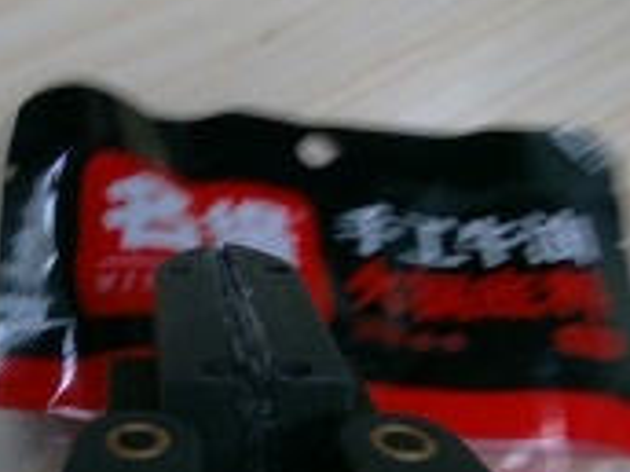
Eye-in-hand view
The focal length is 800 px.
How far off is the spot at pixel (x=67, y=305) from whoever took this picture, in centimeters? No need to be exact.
12cm or so.

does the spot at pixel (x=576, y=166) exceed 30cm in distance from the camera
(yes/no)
no

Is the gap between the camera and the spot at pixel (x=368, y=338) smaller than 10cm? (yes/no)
no

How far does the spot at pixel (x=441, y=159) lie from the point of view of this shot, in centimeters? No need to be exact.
It's 17cm away.

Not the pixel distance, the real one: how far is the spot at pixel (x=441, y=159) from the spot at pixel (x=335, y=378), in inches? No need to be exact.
Around 4in, point to point.

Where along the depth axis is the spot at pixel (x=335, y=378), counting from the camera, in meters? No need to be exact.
The spot at pixel (x=335, y=378) sits about 0.08m away.

